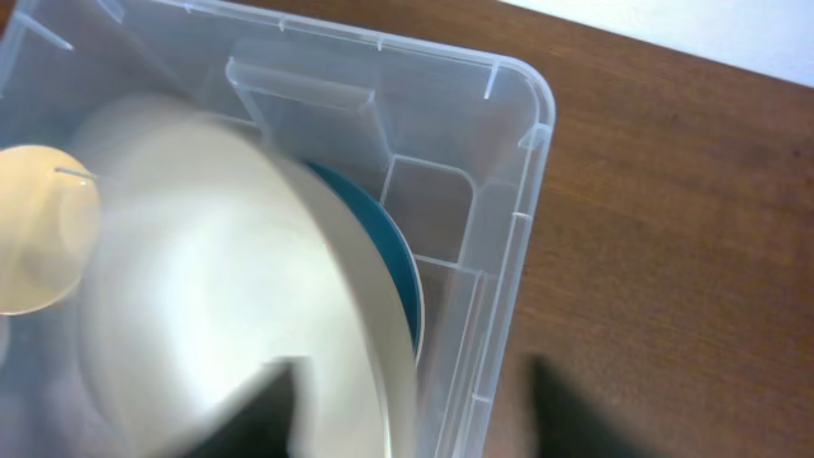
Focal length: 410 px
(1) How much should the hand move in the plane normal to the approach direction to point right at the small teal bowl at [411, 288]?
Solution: 0.004m right, then 0.070m down
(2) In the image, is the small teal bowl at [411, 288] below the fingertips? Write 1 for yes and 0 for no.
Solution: 0
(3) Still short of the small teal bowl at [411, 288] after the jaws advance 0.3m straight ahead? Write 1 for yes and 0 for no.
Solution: 0
